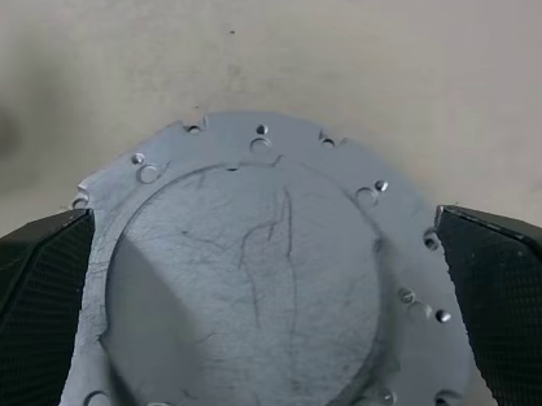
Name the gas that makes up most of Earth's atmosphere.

Nitrogen makes up most of Earth's atmosphere.

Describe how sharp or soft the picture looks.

The picture looks somewhat soft, with fine details slightly blurred.

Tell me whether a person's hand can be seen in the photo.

No, there's no hand in view.

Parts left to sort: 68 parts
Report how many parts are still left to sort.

There are 68 parts left to sort.

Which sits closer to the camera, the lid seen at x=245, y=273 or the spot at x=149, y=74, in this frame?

the lid seen at x=245, y=273

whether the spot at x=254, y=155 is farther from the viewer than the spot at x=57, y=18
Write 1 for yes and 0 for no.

0

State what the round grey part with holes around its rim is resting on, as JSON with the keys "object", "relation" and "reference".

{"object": "round grey part with holes around its rim", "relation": "on", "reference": "pale beige surface"}

